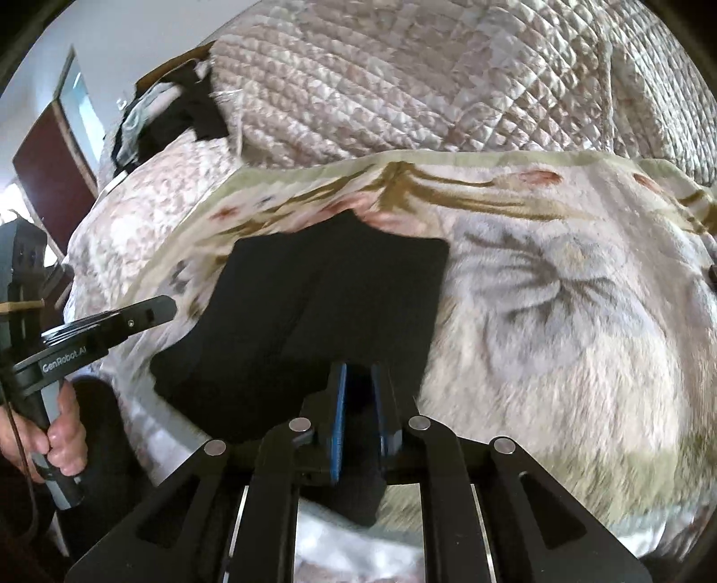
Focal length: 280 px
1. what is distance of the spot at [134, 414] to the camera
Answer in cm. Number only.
20.0
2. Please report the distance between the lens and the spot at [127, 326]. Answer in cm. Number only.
13.5
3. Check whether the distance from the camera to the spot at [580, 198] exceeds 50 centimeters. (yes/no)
No.
